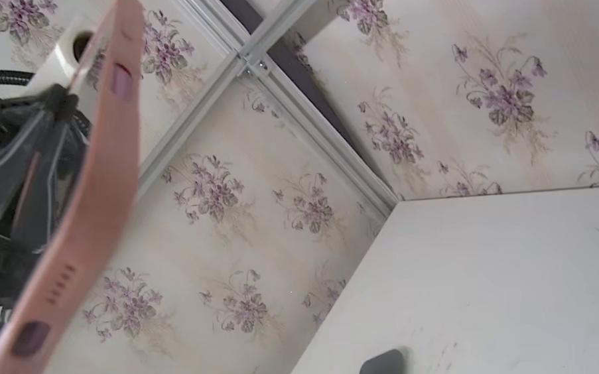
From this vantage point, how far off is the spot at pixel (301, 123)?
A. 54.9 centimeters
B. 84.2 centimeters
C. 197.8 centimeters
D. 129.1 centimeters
B
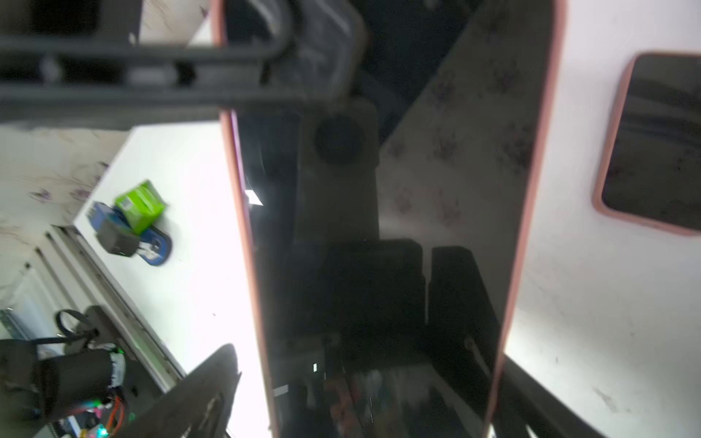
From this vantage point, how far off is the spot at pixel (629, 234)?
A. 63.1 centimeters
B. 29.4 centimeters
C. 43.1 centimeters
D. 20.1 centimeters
D
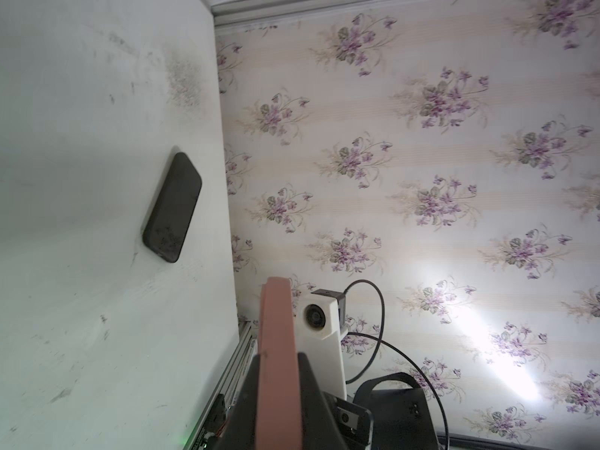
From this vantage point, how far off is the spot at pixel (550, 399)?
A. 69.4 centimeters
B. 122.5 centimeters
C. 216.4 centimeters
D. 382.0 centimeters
A
